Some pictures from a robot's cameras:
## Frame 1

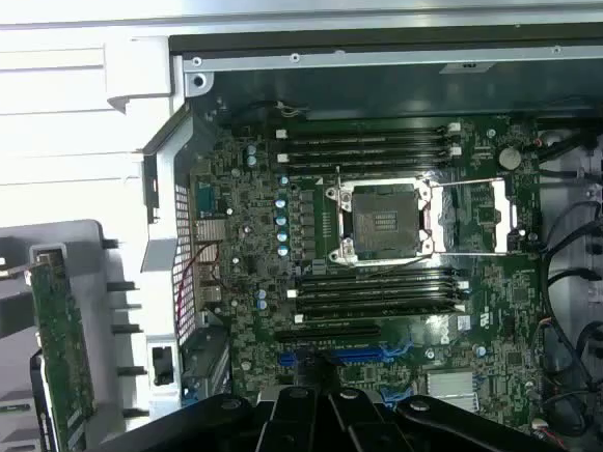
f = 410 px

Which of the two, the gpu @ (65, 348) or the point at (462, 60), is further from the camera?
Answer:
gpu @ (65, 348)
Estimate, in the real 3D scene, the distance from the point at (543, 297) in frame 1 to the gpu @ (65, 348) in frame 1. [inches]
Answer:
16.0
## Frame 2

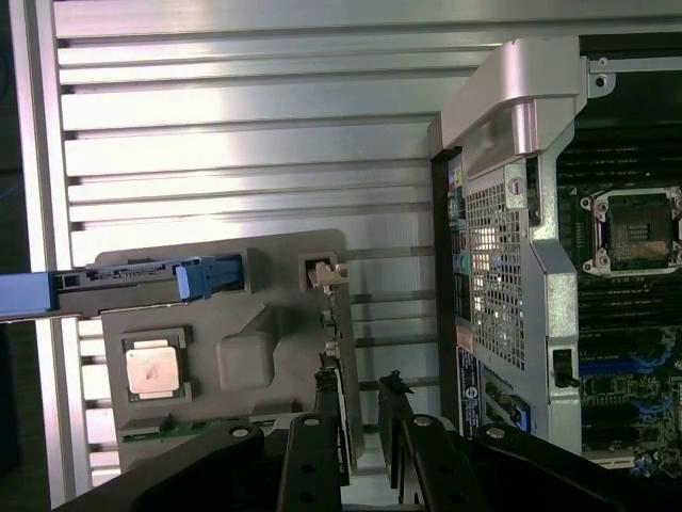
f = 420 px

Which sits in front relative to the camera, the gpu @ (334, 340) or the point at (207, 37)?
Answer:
gpu @ (334, 340)
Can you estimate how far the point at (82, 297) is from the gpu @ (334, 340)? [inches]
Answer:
6.4
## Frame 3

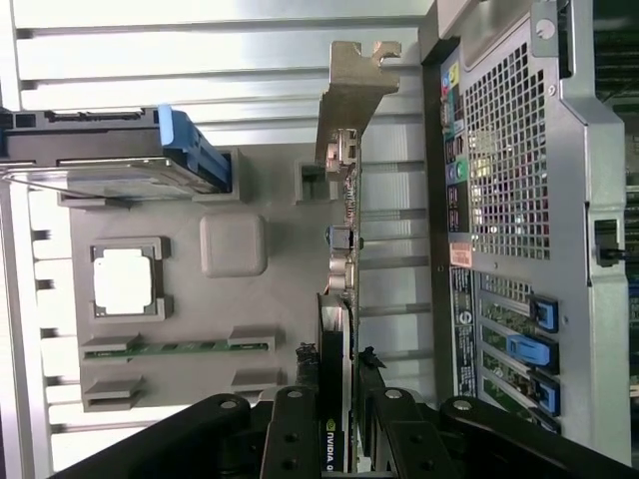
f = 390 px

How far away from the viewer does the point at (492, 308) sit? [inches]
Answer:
10.7
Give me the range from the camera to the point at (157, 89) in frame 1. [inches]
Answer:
8.1
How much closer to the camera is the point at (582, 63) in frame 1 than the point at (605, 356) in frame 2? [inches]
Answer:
5.3
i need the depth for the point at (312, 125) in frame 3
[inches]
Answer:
12.7
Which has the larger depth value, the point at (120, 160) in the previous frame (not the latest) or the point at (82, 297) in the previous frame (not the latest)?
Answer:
point at (120, 160) in the previous frame (not the latest)
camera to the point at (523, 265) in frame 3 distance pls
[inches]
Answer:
8.3
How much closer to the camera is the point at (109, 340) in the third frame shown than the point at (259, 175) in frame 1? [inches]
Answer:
2.2
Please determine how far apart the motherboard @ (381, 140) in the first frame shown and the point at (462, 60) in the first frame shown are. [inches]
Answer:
5.7
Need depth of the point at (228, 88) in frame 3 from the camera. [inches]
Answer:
12.5
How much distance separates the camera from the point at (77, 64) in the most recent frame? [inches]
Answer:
12.3
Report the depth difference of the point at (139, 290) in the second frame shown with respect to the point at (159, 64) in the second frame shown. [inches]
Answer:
-5.9
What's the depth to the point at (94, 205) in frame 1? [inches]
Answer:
14.6
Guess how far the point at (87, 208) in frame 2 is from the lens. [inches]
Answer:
14.6
